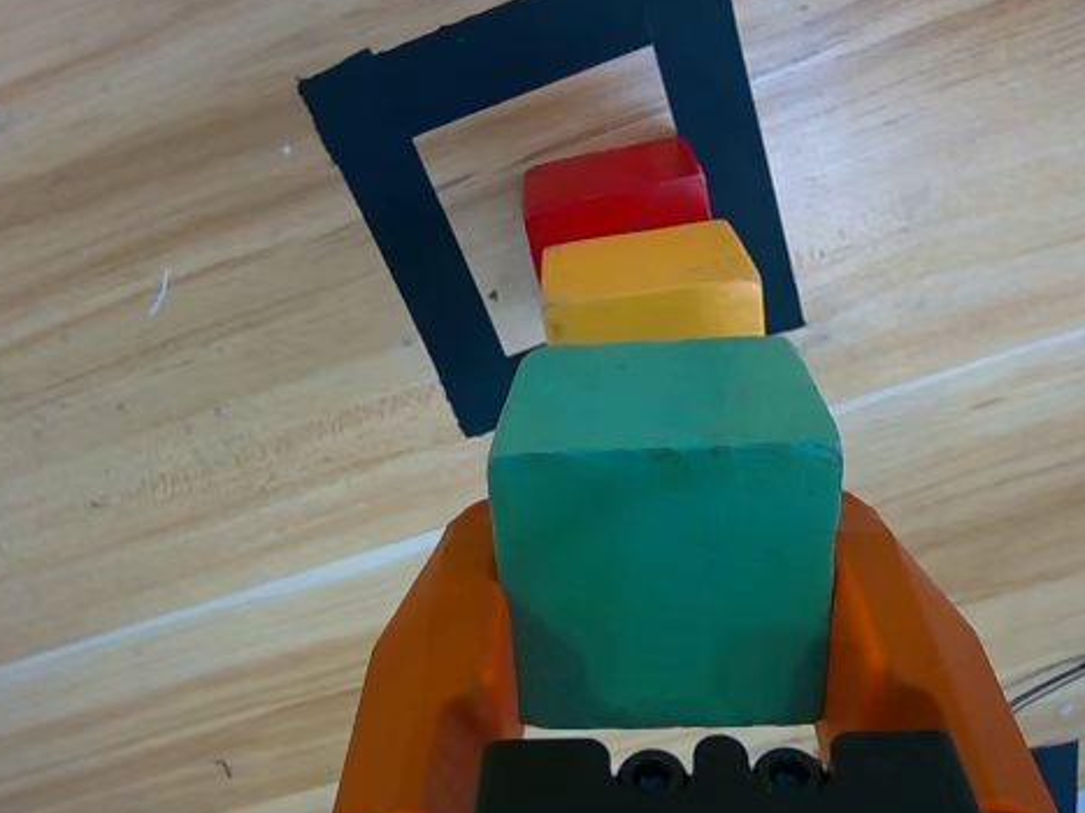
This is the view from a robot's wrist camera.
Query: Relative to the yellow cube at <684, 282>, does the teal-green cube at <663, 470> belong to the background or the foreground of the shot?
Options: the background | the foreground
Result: the foreground
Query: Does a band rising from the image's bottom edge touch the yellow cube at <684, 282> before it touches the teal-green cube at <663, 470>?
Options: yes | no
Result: no
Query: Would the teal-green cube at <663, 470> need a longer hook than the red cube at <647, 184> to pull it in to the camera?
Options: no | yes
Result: no
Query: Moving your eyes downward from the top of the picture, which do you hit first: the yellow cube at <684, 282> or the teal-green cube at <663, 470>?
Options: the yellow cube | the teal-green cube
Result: the yellow cube
